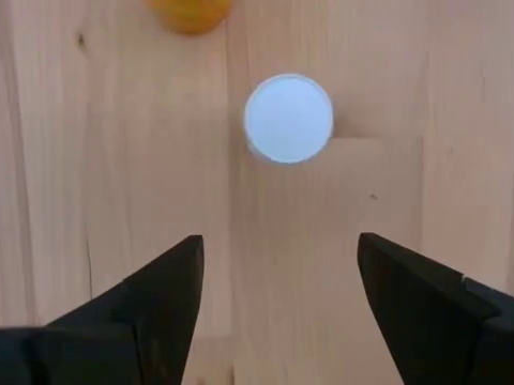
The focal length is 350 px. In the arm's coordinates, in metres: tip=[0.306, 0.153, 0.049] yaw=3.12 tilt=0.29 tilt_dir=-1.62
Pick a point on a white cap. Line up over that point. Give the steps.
White cap: pixel (288, 111)
Where the gripper would land: (273, 219)
Gap right in the image ≈ 0.000 m
Gap up in the image ≈ 0.043 m
Image right, in the arm's axes = (cos(yaw), sin(yaw)) = (cos(3.12), sin(3.12)) = (-1.000, 0.022)
Image up, in the arm's axes = (-sin(yaw), cos(yaw)) = (-0.022, -1.000)
Move = gap right × image right + gap up × image up = 0.000 × (-1.000, 0.022) + 0.043 × (-0.022, -1.000) = (-0.001, -0.043) m
Goal = tip + move = (0.306, 0.153) + (-0.001, -0.043) = (0.305, 0.110) m
Distance to move = √((-0.001)² + (-0.043)²) = 0.043 m
Lined up before the move (within 0.02 m)? 0.043 ≥ 0.02, so no
